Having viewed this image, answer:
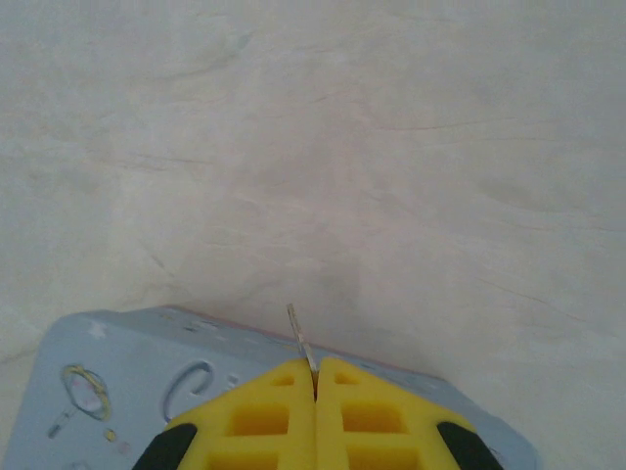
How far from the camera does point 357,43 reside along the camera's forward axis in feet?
0.717

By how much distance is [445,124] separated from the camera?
0.210 meters

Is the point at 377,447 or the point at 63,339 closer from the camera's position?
the point at 377,447

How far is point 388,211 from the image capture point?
0.678 feet

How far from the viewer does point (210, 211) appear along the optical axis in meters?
0.213

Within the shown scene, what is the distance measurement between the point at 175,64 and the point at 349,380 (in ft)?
0.698

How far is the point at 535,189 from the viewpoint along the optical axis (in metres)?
0.203

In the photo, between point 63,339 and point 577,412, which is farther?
point 577,412

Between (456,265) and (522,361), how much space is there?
0.058 m

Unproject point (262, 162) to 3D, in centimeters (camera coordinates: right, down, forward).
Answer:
(-2.5, -4.1, 21.4)

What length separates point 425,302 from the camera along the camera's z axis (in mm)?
200

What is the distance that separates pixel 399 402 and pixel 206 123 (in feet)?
0.627

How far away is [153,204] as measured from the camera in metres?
0.215

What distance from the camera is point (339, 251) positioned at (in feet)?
0.676

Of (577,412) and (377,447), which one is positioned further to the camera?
(577,412)

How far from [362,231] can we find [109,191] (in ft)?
0.475

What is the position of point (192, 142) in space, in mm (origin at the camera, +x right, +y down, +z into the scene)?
(-66, -53, 218)

